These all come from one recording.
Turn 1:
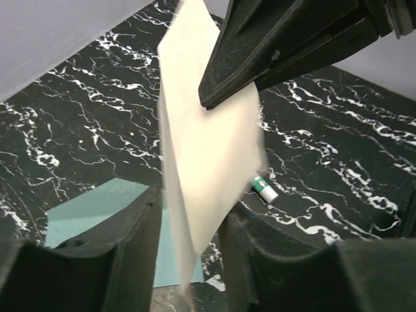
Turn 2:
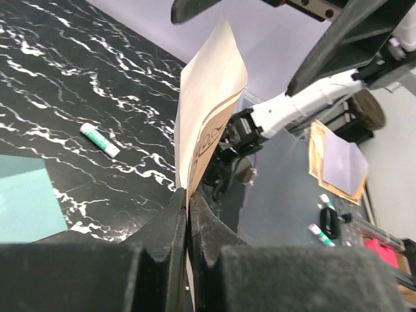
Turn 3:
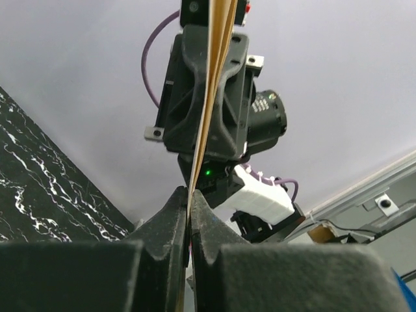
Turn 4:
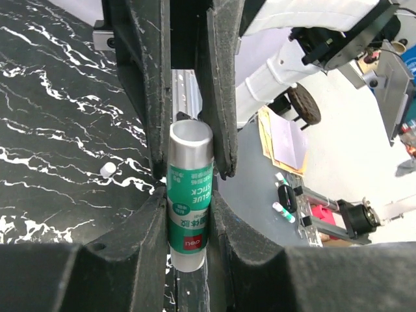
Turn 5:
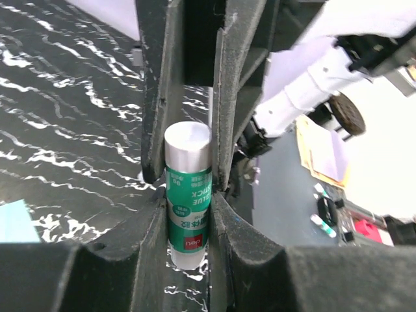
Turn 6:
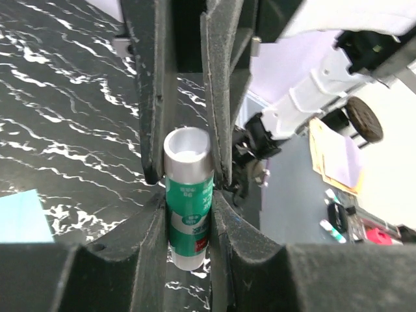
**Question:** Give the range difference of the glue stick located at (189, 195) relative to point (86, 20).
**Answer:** Around -49.4 centimeters.

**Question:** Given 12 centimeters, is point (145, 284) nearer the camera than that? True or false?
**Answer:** True.

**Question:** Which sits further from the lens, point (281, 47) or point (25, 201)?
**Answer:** Point (281, 47).

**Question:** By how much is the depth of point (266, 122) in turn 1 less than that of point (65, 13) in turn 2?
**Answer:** 9.1 centimeters.

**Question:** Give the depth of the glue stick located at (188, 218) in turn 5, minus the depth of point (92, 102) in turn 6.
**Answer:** -39.7 centimeters.

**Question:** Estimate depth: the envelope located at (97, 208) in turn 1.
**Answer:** Around 40.1 centimeters.

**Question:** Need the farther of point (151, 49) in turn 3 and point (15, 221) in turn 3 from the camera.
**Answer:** Point (151, 49) in turn 3.

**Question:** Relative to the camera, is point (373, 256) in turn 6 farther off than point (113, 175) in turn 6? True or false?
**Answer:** False.

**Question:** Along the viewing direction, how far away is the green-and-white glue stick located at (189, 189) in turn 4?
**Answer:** Around 11.1 centimeters.

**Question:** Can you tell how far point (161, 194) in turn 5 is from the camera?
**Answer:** Around 12.9 centimeters.

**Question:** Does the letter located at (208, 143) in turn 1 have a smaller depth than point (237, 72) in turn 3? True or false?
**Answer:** True.

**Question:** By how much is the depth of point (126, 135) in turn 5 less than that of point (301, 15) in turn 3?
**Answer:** 13.0 centimeters.

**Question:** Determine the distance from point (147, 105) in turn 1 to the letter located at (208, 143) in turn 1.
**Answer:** Around 43.0 centimeters.

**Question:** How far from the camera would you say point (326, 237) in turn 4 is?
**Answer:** Around 98.1 centimeters.

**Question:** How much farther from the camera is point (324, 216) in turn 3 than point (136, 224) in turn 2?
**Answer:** 35.9 centimeters.

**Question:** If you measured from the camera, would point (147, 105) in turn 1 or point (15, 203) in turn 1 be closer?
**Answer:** Point (15, 203) in turn 1.

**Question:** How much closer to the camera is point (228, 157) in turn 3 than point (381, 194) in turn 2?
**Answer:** 221.2 centimeters.

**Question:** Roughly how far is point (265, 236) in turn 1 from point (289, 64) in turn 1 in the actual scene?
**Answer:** Around 8.3 centimeters.

